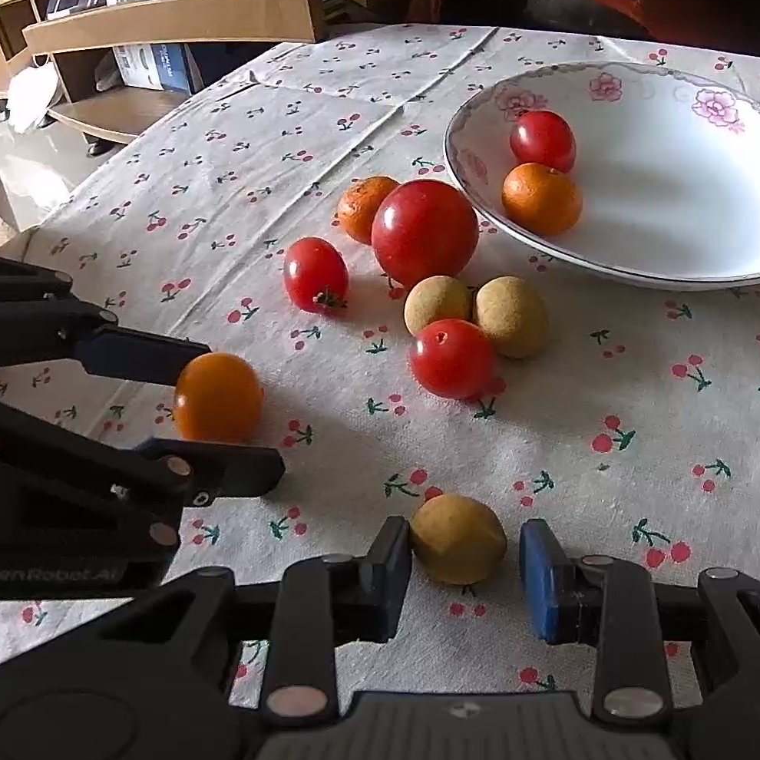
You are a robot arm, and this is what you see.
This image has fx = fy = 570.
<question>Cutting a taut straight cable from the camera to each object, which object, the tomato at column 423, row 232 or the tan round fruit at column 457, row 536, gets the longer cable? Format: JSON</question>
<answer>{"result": "the tomato"}</answer>
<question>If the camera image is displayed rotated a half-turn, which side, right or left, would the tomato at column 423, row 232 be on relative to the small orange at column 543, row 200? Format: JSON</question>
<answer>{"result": "right"}</answer>
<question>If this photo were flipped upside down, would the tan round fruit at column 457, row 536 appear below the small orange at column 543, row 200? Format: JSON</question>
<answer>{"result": "no"}</answer>
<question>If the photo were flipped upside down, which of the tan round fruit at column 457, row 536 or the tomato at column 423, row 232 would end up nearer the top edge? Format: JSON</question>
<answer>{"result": "the tan round fruit"}</answer>
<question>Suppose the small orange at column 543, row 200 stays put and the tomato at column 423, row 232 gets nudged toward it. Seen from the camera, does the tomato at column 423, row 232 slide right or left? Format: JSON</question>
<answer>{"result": "right"}</answer>
